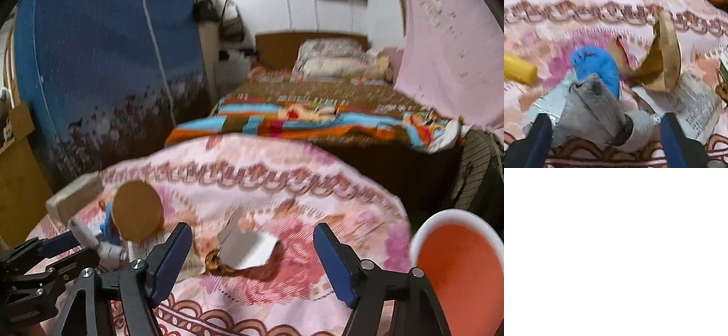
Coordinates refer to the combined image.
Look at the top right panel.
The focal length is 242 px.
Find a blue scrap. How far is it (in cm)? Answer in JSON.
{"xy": [596, 66], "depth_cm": 13.9}
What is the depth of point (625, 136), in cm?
12.0
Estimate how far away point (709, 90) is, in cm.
17.4
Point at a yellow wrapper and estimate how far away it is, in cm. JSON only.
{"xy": [518, 68], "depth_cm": 16.9}
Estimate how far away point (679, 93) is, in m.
0.164
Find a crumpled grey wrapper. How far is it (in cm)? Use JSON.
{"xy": [603, 116], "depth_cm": 11.1}
